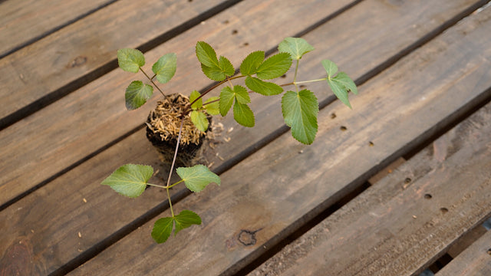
[request] The serrated green leaf @ x=301, y=114, length end to end?
[reply] About 0.04 meters.
[request] Guess how far the potted plant seedling is from the lens.
[reply] About 0.55 meters.
[request] How far is the serrated green leaf @ x=301, y=114 away from the green stem @ x=173, y=166?
[reply] About 0.12 meters.
[request] The potting soil clump: how wide?
[reply] About 0.05 meters.
[request] What's the spatial distance between the potting soil clump @ x=169, y=131 and the potted plant seedling @ x=198, y=113?
[reply] About 0.03 meters.
